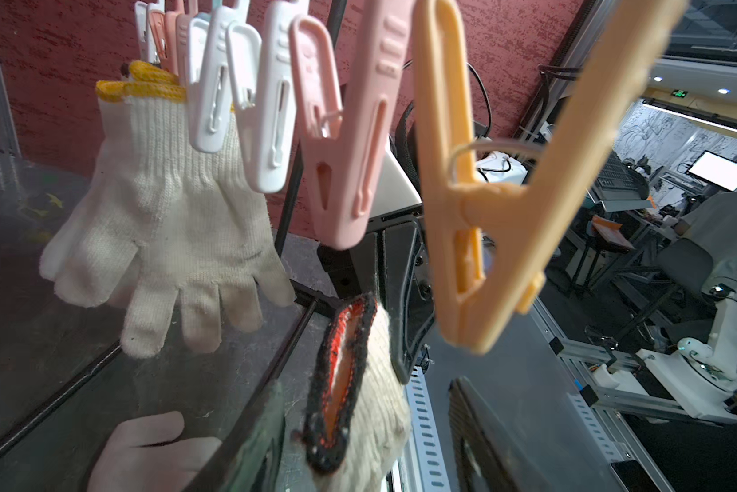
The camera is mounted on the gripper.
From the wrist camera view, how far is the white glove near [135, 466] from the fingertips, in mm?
340 mm.
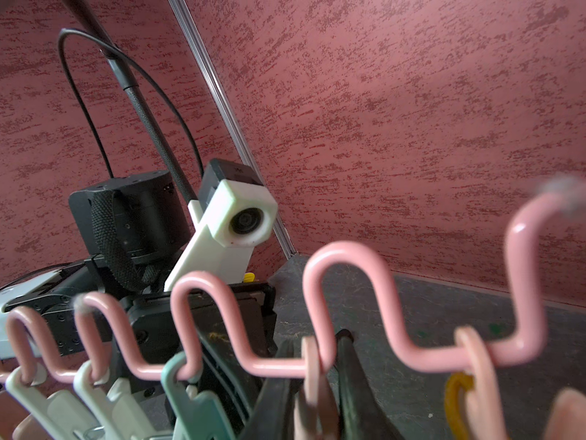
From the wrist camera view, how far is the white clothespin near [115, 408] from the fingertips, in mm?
128 mm.
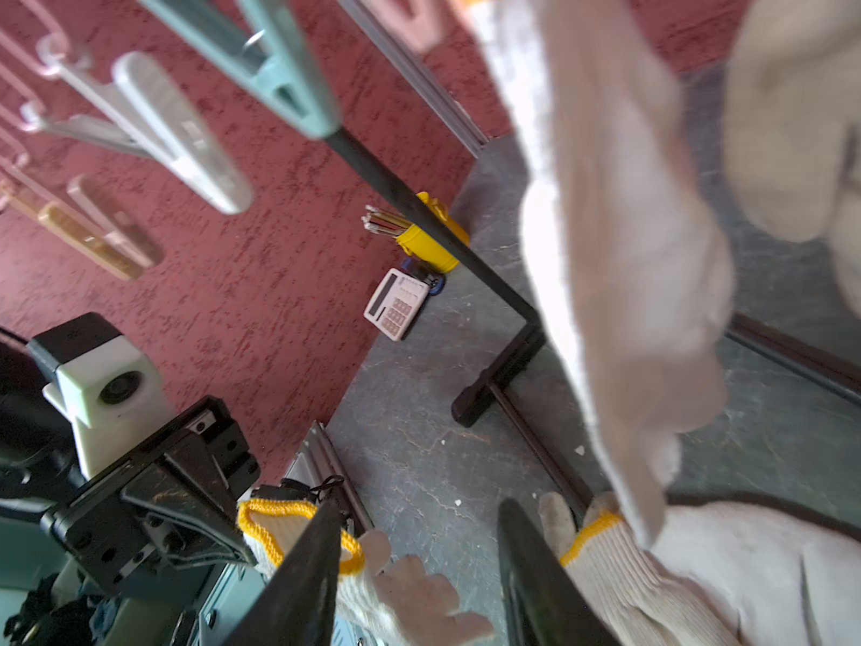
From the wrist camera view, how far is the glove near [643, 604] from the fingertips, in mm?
230 mm.
